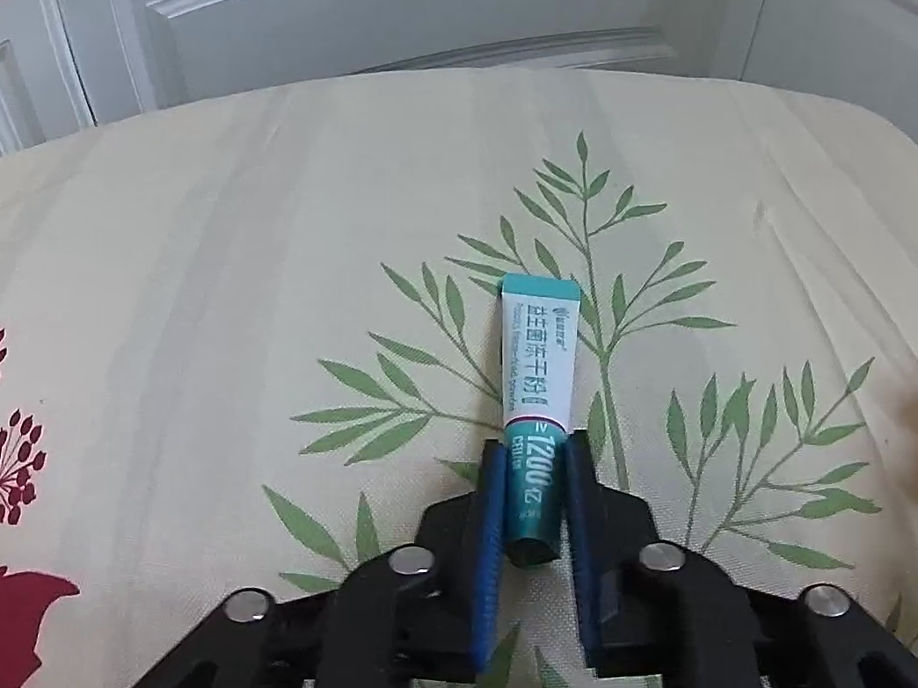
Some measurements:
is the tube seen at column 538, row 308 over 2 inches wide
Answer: No
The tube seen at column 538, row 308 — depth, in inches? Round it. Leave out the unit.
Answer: 6
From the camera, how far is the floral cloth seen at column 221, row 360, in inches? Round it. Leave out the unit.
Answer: 6
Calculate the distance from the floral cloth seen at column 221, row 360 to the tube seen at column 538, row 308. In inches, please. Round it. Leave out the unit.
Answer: 4
